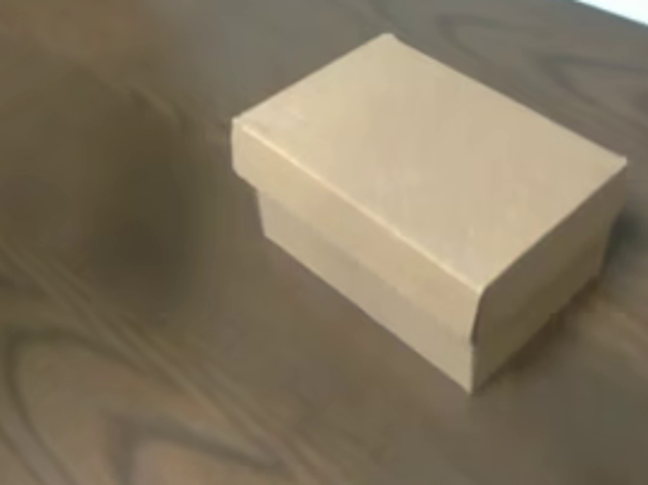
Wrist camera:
Q: Work out how far the spot at pixel (441, 27) is from the camera's viewpoint.
[a] 72.1 cm
[b] 39.4 cm
[c] 21.5 cm
A: a
Q: Where along the depth axis is the spot at pixel (560, 46), counting from the camera?
[a] 129.2 cm
[b] 68.7 cm
A: b
Q: What's the camera's distance to the spot at pixel (381, 416)?
[a] 25.5 cm
[b] 44.8 cm
[c] 14.5 cm
[d] 8.3 cm
A: b
Q: Next, the distance between the spot at pixel (560, 46) and the spot at pixel (204, 459).
[a] 194.0 cm
[b] 47.7 cm
[c] 23.7 cm
[d] 96.2 cm
A: b
Q: Given 90 cm, is the spot at pixel (417, 187) nearer the camera than that?
[a] Yes
[b] No
A: a
Q: the spot at pixel (491, 397) further than 80 cm from cam
[a] Yes
[b] No
A: b
Q: How far apart, point to point, are the spot at pixel (381, 416) and the spot at pixel (252, 412)?
[a] 7.6 cm
[b] 11.8 cm
[c] 18.3 cm
[d] 4.9 cm
A: a
